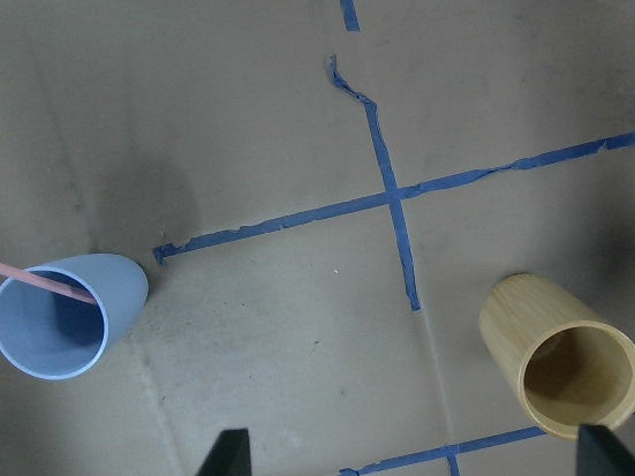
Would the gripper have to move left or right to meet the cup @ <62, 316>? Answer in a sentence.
To grasp the cup @ <62, 316>, the jaws have to slide left.
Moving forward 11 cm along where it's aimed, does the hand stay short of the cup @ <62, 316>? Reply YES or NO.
YES
